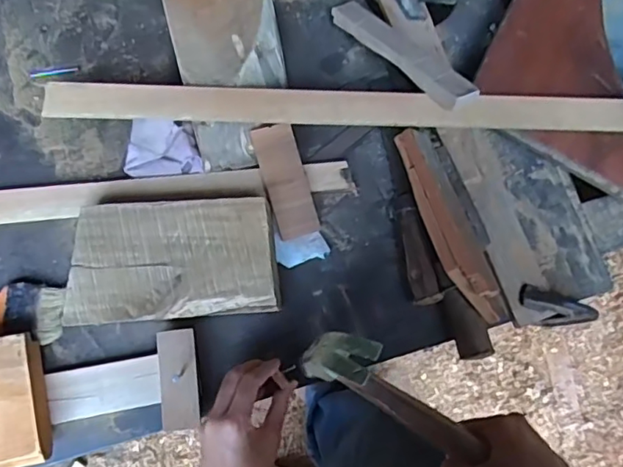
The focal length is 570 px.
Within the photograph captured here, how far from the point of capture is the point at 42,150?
575mm

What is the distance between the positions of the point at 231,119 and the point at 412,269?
0.237 metres

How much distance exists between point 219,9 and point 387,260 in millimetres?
314

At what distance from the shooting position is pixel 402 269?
59.7 cm

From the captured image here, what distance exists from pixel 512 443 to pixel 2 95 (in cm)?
59.0

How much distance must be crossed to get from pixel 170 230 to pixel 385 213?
0.228 metres

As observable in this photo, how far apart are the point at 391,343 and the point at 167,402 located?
23.7cm

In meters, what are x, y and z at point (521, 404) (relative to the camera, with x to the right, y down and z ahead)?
(0.447, 0.363, 1.233)

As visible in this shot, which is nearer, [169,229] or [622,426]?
[169,229]

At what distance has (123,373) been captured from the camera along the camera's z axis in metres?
0.537

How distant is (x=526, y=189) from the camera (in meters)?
0.641

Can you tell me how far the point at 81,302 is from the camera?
1.682ft

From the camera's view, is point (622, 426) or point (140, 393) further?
point (622, 426)

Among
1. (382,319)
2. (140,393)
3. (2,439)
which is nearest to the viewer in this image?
(2,439)

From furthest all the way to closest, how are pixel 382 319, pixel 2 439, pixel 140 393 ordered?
pixel 382 319, pixel 140 393, pixel 2 439

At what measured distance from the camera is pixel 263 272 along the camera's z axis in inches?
21.21

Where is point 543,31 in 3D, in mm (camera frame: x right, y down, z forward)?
(254, -221, 637)

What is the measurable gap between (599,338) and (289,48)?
959 mm

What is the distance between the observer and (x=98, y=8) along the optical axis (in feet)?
2.013

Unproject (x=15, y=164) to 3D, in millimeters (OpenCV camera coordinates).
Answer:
(-303, -71, 568)

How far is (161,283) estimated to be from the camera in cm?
52.1

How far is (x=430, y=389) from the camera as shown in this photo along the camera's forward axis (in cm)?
128.1

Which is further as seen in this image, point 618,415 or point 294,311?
point 618,415
